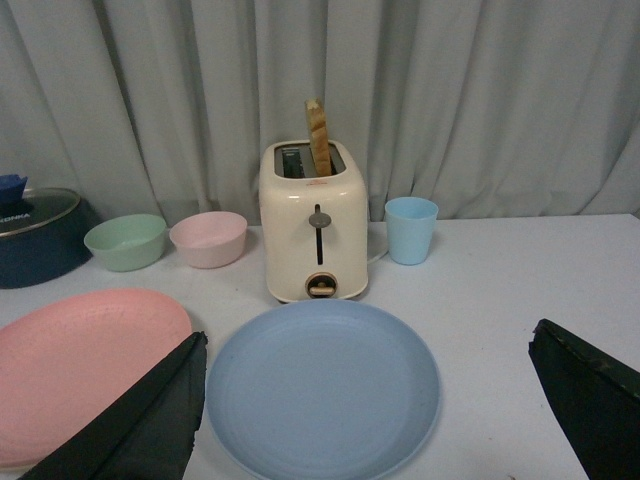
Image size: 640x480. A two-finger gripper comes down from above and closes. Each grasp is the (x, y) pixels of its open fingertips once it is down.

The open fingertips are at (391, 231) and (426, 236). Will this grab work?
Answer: No

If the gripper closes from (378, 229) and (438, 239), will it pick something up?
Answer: Yes

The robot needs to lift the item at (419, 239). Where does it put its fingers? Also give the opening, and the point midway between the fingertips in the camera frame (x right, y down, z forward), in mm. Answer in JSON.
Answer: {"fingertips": [[378, 231], [438, 237]], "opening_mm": 86, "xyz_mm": [128, -15, 578]}

